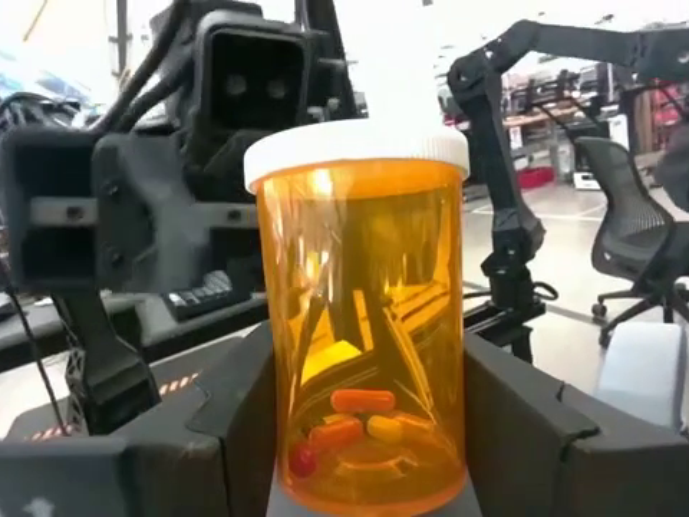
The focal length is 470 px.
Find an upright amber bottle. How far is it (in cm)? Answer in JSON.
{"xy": [361, 316], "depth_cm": 8.0}
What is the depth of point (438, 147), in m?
0.081
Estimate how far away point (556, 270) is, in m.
3.144
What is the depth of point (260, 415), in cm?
7.9
